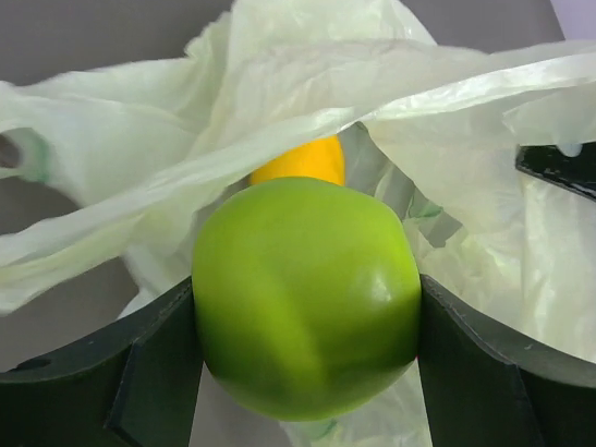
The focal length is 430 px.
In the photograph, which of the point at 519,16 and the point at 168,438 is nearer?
the point at 168,438

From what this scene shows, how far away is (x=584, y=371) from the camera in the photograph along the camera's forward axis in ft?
0.217

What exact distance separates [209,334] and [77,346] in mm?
38

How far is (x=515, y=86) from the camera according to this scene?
0.477 ft

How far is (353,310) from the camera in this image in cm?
11.0

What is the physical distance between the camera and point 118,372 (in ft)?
0.258

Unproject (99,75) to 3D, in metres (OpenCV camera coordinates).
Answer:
(-0.110, -0.082, 0.237)

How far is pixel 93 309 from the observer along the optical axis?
0.237 meters

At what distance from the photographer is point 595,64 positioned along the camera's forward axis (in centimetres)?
13.9

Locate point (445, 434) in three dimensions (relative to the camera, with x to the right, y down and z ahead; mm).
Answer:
(38, 55, 109)

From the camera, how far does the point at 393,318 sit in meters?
0.114

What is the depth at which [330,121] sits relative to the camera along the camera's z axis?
0.153 metres

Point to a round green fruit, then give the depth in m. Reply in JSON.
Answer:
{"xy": [300, 285], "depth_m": 0.111}

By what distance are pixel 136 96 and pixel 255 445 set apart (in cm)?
22.5

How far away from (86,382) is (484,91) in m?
0.146

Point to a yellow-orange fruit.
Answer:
(304, 162)

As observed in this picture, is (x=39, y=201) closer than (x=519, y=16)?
Yes

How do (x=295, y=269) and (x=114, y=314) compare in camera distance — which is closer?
(x=295, y=269)

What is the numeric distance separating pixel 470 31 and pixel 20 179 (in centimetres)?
43.0
